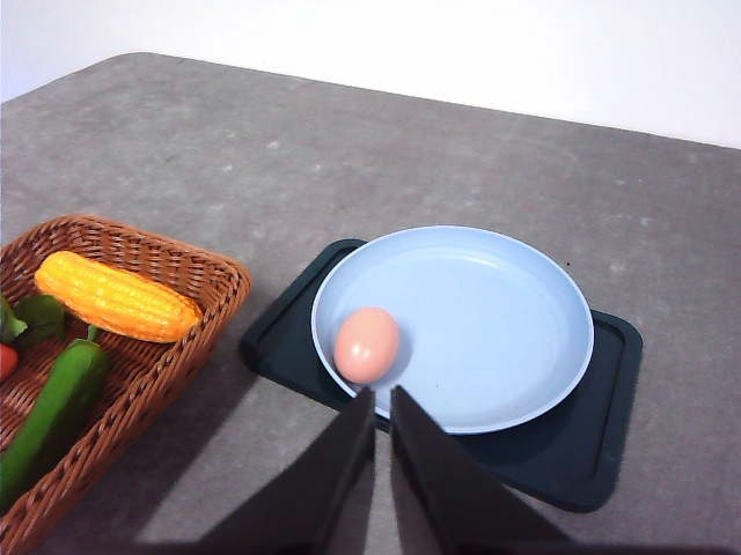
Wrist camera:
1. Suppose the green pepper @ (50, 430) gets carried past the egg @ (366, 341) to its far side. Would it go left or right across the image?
Right.
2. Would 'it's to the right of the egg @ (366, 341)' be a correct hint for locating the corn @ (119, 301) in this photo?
No.
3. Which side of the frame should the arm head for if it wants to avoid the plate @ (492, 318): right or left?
Left.
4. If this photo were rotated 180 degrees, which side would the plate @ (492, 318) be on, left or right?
Left.
